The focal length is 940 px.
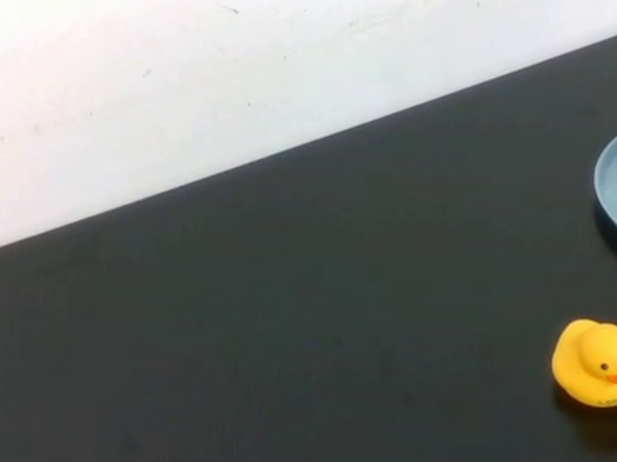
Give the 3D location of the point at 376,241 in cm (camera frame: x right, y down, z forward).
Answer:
(4.6, 0.7, 63.4)

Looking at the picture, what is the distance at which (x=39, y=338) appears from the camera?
23.80 inches

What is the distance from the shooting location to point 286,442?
51.1 centimetres

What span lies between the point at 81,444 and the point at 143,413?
0.037m

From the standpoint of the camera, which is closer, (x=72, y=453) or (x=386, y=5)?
(x=72, y=453)

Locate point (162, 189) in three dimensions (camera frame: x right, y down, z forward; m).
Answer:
(-0.110, -0.032, 0.719)

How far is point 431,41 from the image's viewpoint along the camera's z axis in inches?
29.52

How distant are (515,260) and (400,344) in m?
0.102

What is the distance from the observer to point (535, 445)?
48.6cm

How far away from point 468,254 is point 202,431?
20.8cm

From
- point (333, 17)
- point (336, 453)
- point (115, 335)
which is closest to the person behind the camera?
point (336, 453)

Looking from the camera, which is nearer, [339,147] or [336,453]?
[336,453]

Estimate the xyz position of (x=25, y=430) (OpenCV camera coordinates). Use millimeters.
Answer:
(-160, 113, 544)

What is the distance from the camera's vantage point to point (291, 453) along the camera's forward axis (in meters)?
0.505

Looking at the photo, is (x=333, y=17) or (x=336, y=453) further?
(x=333, y=17)

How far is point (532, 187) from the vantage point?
65.9 centimetres

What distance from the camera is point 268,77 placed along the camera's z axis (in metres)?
0.705

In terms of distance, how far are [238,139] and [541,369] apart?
30.7cm

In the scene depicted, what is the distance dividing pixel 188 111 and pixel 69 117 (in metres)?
0.085

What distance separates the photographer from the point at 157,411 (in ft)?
1.775

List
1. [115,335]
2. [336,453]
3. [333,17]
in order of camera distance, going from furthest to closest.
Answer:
[333,17], [115,335], [336,453]

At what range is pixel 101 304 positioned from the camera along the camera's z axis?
62.2 centimetres

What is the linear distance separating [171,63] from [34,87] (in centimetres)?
9.3
